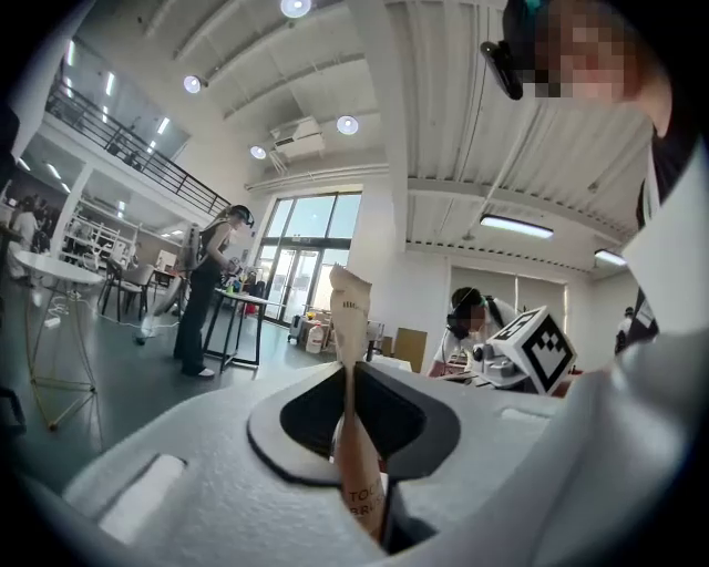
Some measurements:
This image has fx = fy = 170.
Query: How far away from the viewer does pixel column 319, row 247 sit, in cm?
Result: 467.2 cm
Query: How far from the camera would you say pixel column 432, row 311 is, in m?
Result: 3.286 m
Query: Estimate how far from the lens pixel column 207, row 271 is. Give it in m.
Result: 1.128 m
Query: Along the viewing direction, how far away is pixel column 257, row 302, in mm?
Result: 1623 mm
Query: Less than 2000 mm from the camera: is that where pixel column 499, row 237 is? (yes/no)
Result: no
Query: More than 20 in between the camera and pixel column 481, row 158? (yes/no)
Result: yes
